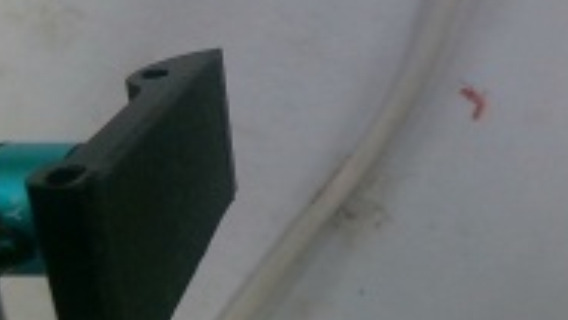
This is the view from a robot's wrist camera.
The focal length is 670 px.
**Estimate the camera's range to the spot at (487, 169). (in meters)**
The depth is 0.211m.

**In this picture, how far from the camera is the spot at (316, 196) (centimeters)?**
I'd say 22.4cm.

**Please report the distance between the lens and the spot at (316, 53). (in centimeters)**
Approximately 21.0cm.

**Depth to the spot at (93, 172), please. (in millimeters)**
Looks like 77mm.

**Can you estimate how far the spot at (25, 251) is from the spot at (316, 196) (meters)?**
Looks like 0.146m.

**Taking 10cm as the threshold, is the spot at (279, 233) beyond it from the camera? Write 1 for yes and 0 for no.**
1

